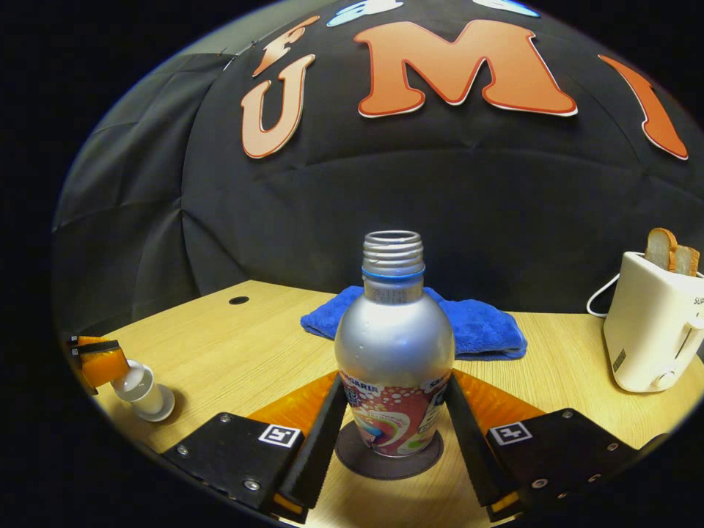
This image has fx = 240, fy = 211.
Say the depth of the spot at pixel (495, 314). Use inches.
11.1 in
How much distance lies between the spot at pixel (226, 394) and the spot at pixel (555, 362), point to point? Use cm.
41.7 cm
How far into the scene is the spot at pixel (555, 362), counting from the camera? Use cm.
19.3 cm
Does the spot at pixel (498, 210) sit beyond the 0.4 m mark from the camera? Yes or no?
no
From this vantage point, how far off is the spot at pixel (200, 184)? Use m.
0.751 m
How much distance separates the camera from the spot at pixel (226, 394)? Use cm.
22.1 cm
